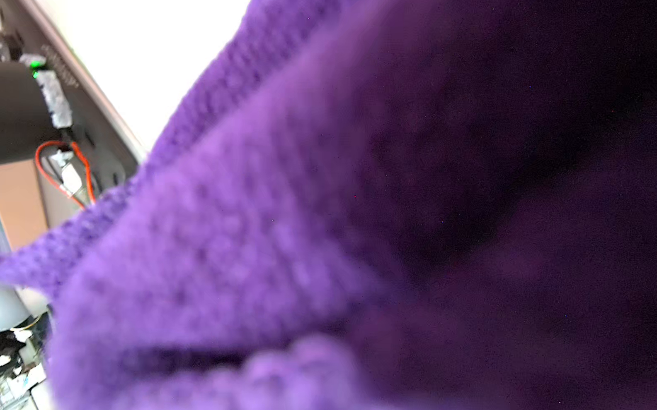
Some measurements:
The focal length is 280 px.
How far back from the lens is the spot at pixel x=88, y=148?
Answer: It's about 17.2 cm away.
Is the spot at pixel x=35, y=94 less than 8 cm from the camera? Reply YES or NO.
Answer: NO
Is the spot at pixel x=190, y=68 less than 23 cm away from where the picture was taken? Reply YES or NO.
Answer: YES
